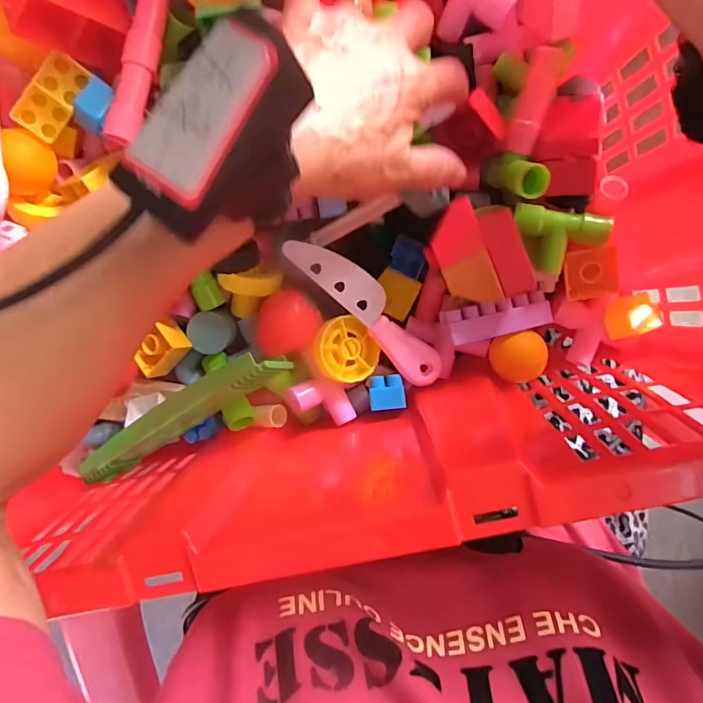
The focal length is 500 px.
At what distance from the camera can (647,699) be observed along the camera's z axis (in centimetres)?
20.3

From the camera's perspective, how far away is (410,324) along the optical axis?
0.349 metres

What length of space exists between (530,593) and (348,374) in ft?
0.552

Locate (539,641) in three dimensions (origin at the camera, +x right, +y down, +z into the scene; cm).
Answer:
(8.7, 13.4, 22.8)

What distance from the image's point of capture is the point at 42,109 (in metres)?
0.299

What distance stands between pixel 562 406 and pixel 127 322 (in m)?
0.226

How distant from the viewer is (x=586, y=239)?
0.973 feet

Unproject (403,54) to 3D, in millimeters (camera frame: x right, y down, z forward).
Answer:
(25, -141, 236)

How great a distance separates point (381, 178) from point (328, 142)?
37 mm

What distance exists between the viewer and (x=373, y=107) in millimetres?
228

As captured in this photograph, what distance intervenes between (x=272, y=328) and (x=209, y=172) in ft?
0.589

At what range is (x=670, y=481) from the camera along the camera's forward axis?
0.659 ft

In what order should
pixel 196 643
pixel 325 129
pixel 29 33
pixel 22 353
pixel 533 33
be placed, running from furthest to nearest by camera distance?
pixel 533 33 → pixel 29 33 → pixel 196 643 → pixel 325 129 → pixel 22 353

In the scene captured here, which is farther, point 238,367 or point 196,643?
point 238,367

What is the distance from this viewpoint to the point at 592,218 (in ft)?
0.947

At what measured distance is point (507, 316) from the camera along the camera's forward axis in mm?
322

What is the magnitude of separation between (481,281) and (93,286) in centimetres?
20.3

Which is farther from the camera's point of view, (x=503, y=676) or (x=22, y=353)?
(x=503, y=676)

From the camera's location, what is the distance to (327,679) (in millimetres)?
218

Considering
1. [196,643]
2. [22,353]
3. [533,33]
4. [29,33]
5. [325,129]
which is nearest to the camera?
[22,353]

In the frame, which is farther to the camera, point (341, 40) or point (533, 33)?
point (533, 33)

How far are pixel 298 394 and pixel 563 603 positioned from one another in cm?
18.8

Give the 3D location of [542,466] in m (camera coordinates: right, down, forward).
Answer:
(0.084, 0.051, 0.218)
